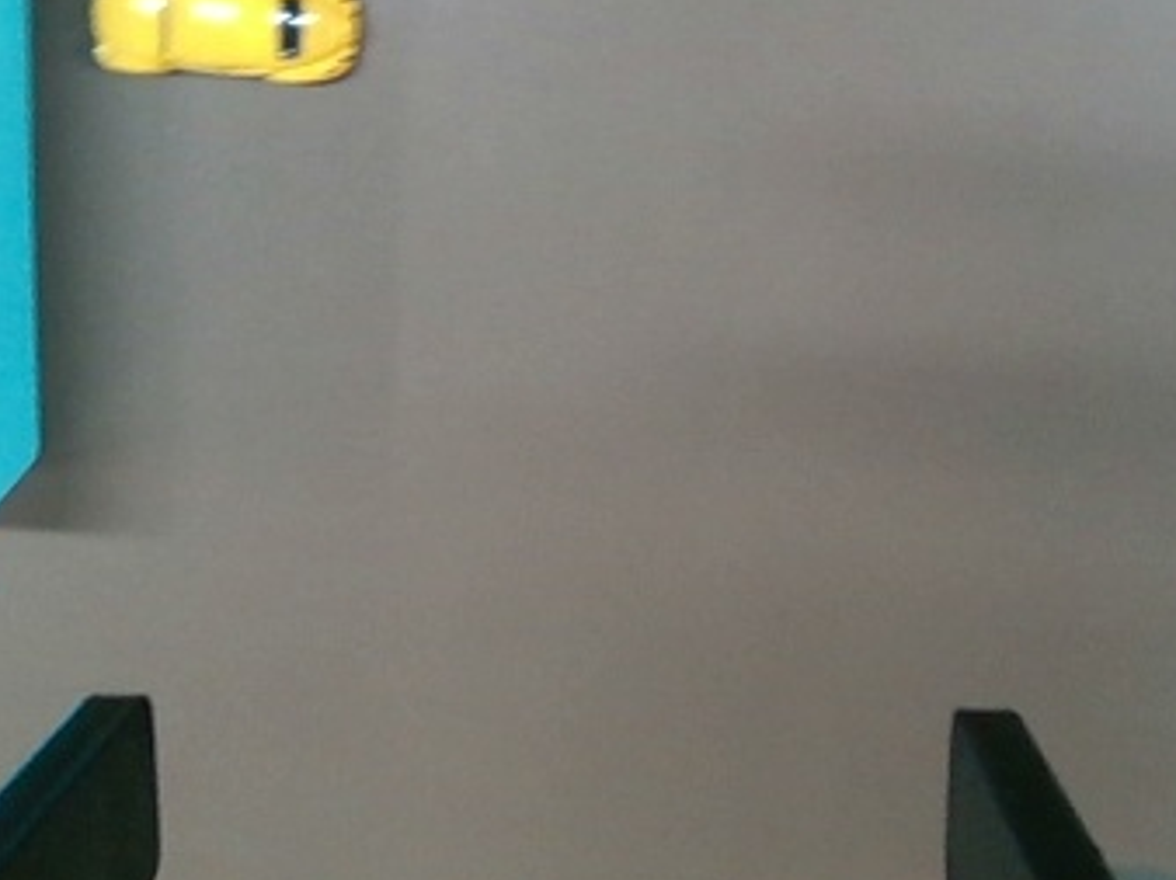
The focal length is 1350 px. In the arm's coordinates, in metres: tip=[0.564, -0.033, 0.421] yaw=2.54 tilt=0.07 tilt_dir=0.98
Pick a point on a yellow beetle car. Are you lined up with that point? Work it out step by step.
Yellow beetle car: pixel (168, 15)
Where the gripper would land: (616, 268)
Gap right in the picture ≈ -0.176 m
Gap up in the picture ≈ 0.111 m
Picture right, in the arm's axes = (cos(yaw), sin(yaw)) = (cos(2.54), sin(2.54)) = (-0.824, 0.566)
Picture up, in the arm's axes = (-sin(yaw), cos(yaw)) = (-0.566, -0.824)
Move = gap right * picture right + gap up * picture up = -0.176 * (-0.824, 0.566) + 0.111 * (-0.566, -0.824) = (0.082, -0.191) m
Goal = tip + move = (0.564, -0.033) + (0.082, -0.191) = (0.646, -0.224) m
Length of the move = sqrt(0.082^2 + (-0.191)^2) = 0.208 m
Lined up (within 0.02 m)? 0.208 >= 0.02, so no
